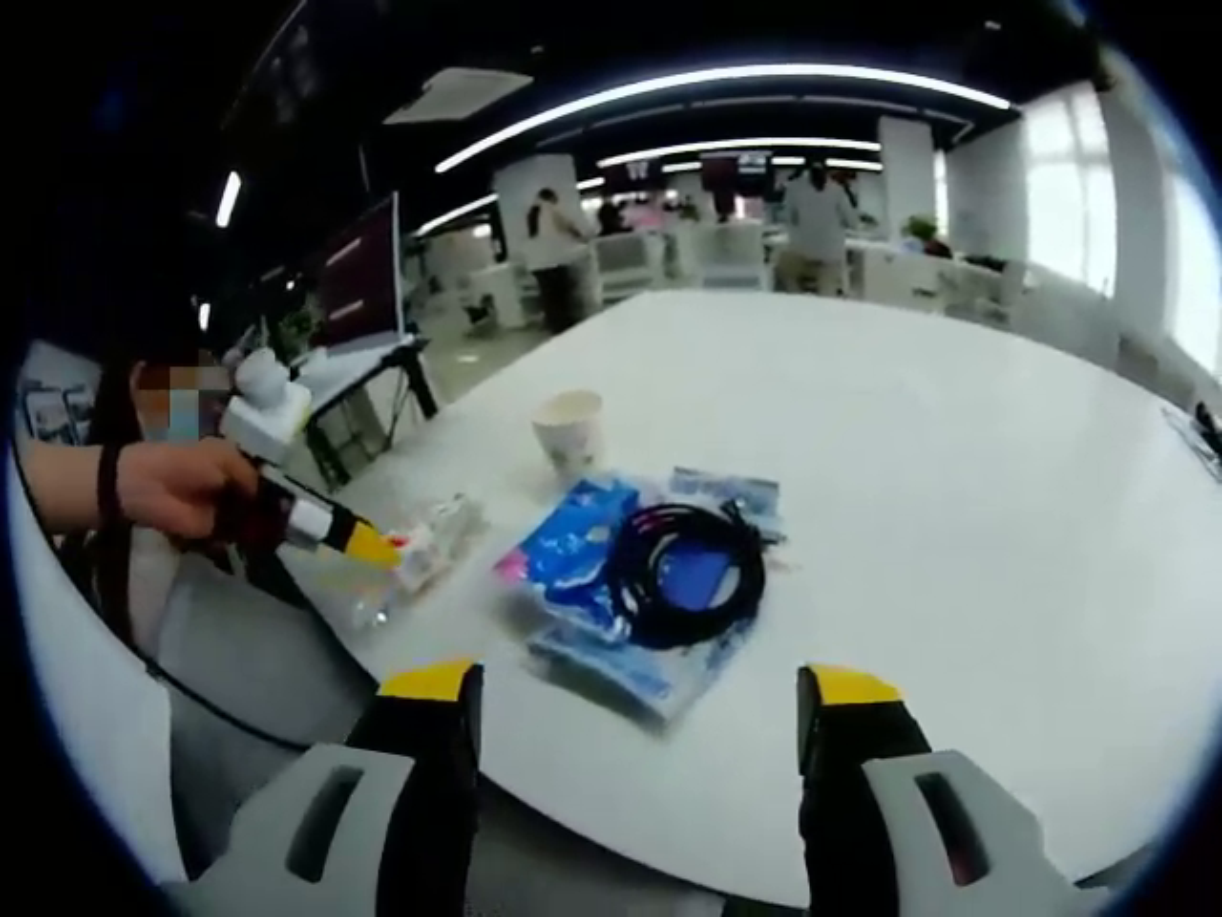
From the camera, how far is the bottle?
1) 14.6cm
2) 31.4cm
2
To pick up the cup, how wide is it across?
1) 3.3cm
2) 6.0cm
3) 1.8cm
2
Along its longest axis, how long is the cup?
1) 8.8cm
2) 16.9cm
1
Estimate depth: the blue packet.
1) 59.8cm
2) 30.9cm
2
